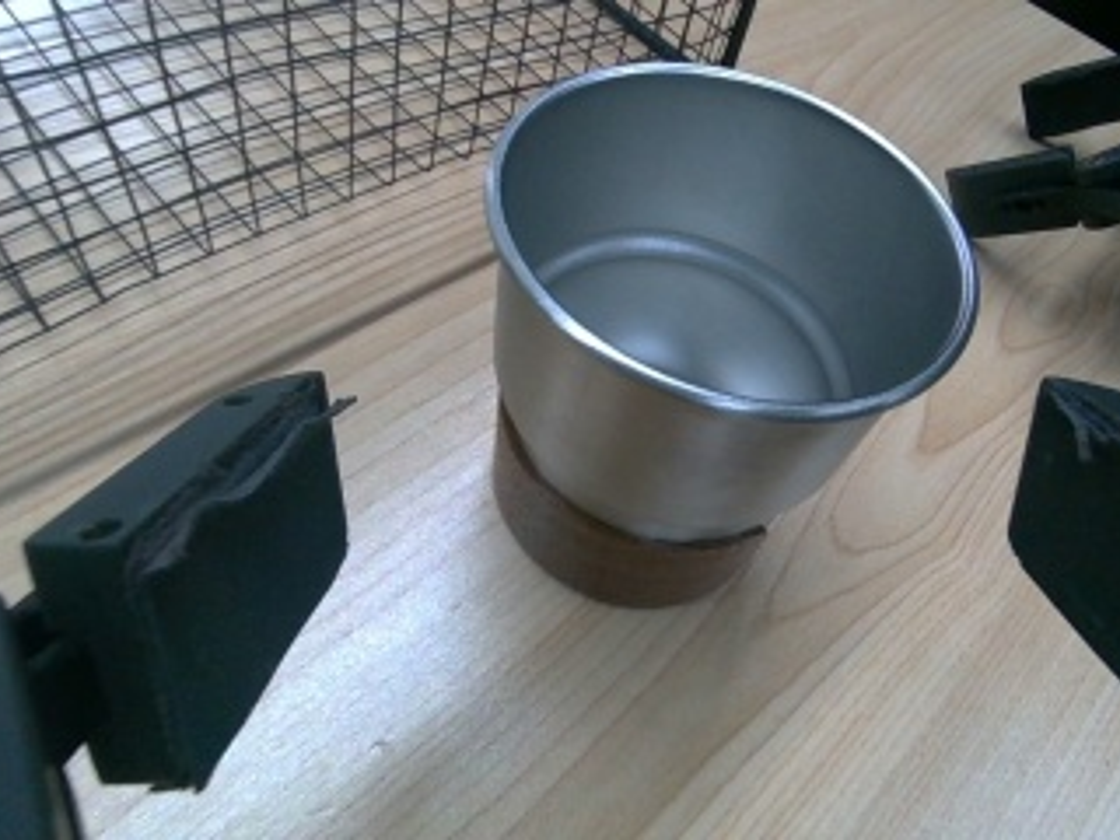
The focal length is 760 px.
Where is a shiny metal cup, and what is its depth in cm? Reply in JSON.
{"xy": [736, 299], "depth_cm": 16.9}
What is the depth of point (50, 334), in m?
0.177
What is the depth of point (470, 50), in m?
0.264
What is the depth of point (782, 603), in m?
0.175
